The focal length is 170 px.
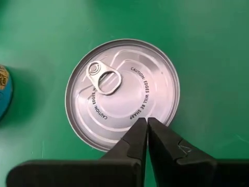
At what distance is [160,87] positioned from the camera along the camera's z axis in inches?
4.55

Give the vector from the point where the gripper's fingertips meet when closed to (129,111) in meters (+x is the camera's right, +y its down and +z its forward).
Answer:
(-0.011, -0.008, 0.006)

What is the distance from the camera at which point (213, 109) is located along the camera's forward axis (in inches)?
5.17

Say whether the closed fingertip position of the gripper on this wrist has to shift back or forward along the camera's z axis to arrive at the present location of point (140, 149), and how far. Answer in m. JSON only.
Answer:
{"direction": "back", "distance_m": 0.045}

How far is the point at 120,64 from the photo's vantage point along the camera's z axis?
0.124m

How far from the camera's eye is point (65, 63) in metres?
0.182

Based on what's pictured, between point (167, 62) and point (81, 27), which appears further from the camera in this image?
point (81, 27)

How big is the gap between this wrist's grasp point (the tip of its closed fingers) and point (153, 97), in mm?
19

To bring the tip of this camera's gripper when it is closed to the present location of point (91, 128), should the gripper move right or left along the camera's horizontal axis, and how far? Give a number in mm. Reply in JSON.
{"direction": "left", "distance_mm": 38}

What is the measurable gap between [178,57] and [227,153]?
3.42 inches

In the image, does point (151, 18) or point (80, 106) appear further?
point (151, 18)

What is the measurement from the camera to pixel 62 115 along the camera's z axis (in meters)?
0.165

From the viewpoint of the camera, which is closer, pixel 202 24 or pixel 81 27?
pixel 202 24

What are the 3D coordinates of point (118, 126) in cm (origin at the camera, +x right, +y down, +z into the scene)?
(-0.4, 2.2, 11.4)

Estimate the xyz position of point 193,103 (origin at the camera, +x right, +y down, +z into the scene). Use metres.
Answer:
(0.057, 0.008, 0.136)

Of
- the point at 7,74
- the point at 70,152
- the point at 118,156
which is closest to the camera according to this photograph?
the point at 118,156

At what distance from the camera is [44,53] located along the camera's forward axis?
0.632 feet

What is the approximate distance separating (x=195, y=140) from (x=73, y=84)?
0.341 ft

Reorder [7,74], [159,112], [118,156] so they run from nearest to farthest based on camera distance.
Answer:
[118,156] → [159,112] → [7,74]

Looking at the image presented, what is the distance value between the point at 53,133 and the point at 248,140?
0.542 feet

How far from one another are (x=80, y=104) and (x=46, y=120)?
0.212 ft

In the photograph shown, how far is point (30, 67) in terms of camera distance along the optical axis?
0.632 ft

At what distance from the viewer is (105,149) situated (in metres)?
0.113

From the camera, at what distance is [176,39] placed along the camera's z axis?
0.512ft

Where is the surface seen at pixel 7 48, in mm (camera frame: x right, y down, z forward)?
(-143, -55, 210)

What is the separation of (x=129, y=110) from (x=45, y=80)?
0.372ft
